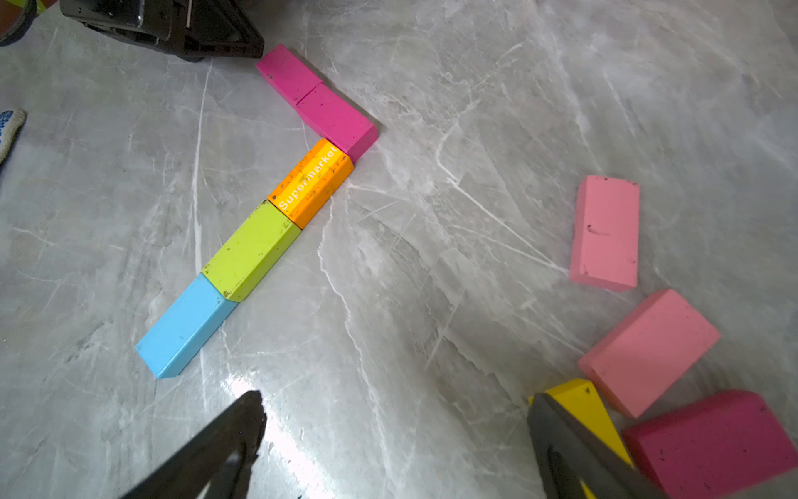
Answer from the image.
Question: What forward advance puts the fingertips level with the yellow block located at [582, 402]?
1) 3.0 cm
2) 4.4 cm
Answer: 1

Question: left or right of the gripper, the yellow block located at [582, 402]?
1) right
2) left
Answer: 1

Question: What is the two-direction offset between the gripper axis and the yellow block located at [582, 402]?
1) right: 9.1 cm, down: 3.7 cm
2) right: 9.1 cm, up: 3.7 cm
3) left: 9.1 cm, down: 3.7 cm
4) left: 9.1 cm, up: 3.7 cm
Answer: 1

